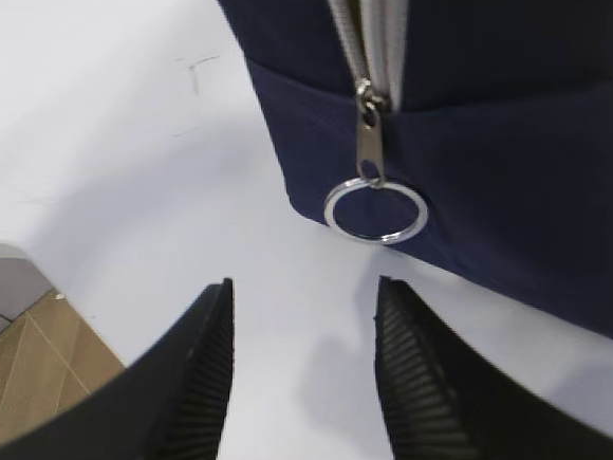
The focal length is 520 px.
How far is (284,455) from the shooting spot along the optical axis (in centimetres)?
18.4

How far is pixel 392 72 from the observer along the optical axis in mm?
110

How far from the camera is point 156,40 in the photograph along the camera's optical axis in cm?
36.5

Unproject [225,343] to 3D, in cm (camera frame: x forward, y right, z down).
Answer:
(11.0, -1.7, 2.4)

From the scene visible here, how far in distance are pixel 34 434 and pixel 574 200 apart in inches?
4.72

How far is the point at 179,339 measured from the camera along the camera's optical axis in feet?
0.299

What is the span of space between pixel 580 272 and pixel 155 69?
0.294 meters

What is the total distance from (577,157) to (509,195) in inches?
0.74

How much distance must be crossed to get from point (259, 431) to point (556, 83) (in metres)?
0.150

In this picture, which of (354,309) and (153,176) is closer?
(354,309)

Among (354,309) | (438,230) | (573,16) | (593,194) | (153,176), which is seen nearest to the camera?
(573,16)

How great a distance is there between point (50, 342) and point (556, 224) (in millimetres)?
1346

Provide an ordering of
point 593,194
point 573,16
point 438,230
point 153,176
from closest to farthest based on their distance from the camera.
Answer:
point 573,16, point 593,194, point 438,230, point 153,176

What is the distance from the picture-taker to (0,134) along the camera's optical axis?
355 millimetres

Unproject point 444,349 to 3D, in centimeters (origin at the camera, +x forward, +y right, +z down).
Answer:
(8.8, 2.3, 2.0)

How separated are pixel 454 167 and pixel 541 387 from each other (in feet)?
0.287

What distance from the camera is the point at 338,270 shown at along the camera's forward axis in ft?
0.718

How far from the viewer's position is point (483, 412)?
7.1 cm

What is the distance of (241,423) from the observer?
0.639ft

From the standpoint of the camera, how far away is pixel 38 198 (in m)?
0.306

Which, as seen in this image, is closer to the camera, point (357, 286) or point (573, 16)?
point (573, 16)

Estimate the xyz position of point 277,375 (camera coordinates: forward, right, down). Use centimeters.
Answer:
(20.1, -1.1, 5.5)

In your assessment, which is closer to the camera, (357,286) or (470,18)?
(470,18)
